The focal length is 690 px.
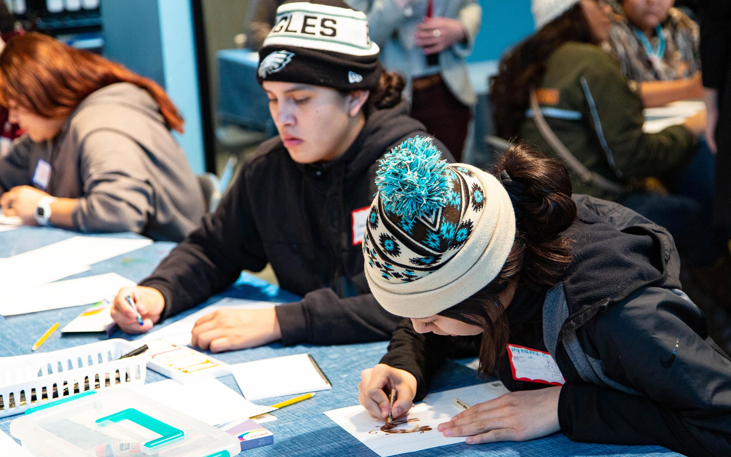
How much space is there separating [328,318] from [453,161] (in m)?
0.42

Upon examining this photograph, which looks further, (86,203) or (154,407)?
(86,203)

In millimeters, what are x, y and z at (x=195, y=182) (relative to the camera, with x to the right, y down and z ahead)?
(-627, -168, 2564)

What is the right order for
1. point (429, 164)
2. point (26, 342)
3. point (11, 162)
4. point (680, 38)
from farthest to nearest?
1. point (680, 38)
2. point (11, 162)
3. point (26, 342)
4. point (429, 164)

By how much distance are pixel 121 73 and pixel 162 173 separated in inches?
18.0

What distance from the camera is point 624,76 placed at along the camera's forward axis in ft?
9.64

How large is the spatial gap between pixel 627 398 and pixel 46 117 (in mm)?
2170

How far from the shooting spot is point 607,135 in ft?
8.85

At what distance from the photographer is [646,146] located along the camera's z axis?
2715 millimetres

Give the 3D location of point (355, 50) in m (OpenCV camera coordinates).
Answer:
(-0.02, -0.41, 1.59)

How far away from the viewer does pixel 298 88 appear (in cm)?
157

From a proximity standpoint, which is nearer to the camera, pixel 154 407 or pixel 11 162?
pixel 154 407

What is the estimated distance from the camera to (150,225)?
8.04 ft

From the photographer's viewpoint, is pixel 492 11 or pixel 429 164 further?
pixel 492 11

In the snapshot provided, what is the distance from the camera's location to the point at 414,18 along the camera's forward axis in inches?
118

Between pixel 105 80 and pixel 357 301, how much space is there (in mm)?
1580

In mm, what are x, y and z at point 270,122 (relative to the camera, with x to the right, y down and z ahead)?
(-489, -544, 3551)

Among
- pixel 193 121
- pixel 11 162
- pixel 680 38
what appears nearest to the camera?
pixel 11 162

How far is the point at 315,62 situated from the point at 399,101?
0.97 ft

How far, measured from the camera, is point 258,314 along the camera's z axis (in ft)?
4.86

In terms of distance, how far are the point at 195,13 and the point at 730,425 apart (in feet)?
12.4

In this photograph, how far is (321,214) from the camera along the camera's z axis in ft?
5.58

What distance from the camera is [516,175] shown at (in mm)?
1078
